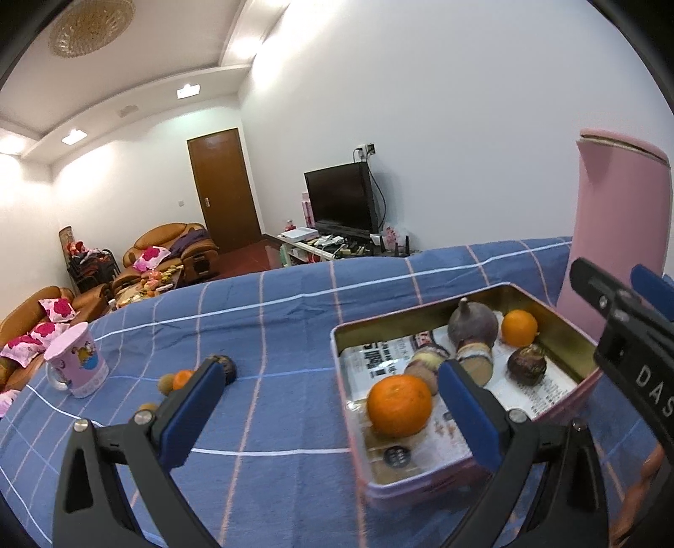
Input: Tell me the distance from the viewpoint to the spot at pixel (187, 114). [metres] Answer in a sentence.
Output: The z-distance from the camera to the spot at pixel (187, 114) is 3.07 m.
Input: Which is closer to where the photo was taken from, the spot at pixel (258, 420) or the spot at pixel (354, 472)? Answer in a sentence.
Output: Of the spot at pixel (258, 420) and the spot at pixel (354, 472), the one in front from the camera's view is the spot at pixel (354, 472).
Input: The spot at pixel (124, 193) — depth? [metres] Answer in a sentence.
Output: Measured from the camera, the spot at pixel (124, 193) is 2.91 m away.
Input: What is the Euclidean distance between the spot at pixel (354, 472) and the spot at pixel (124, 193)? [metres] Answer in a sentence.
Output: The spot at pixel (354, 472) and the spot at pixel (124, 193) sit about 4.57 m from each other.
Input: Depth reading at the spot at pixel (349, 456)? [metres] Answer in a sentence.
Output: In camera coordinates, the spot at pixel (349, 456) has a depth of 0.15 m.
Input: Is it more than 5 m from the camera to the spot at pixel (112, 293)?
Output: nope
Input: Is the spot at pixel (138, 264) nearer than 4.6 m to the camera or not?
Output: yep
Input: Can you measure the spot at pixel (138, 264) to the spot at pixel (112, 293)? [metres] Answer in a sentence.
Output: The estimated distance from the spot at pixel (112, 293) to the spot at pixel (138, 264) is 0.54 m.
